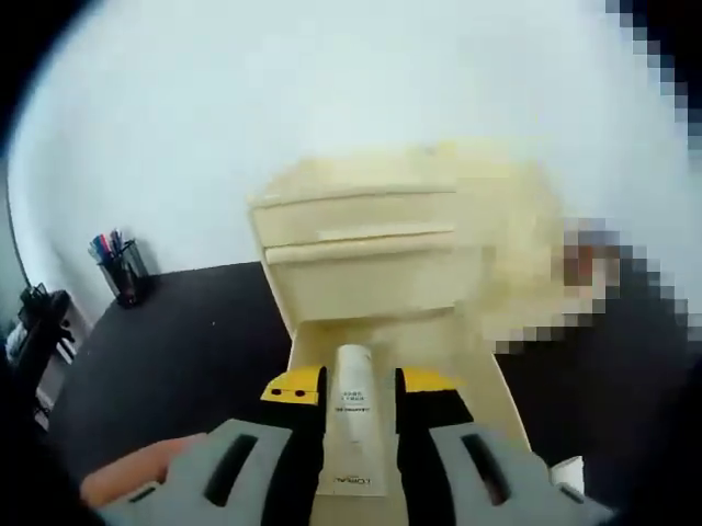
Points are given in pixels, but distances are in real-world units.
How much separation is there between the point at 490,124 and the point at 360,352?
0.360 meters

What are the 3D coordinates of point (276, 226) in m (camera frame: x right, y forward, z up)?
(-0.039, 0.111, 0.019)

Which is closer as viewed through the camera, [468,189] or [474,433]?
[474,433]

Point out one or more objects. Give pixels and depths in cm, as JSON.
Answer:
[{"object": "cosmetic bottle", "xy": [352, 427], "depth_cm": 11.8}]

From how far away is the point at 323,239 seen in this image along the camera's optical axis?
117 millimetres

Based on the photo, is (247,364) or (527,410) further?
(247,364)

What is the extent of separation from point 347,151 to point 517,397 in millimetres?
330

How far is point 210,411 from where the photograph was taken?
0.142 metres

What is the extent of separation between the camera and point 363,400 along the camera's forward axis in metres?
0.134

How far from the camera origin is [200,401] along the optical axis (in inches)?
5.84

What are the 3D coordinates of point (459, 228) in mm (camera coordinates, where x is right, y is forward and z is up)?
(56, 116, 19)

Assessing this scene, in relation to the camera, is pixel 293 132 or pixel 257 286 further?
pixel 257 286

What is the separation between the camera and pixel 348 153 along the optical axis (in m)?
0.282

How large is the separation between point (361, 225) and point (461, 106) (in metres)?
0.288

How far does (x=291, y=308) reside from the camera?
0.469 feet

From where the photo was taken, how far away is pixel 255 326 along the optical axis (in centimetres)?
23.5

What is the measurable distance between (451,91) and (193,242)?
0.470m

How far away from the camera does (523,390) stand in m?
0.135
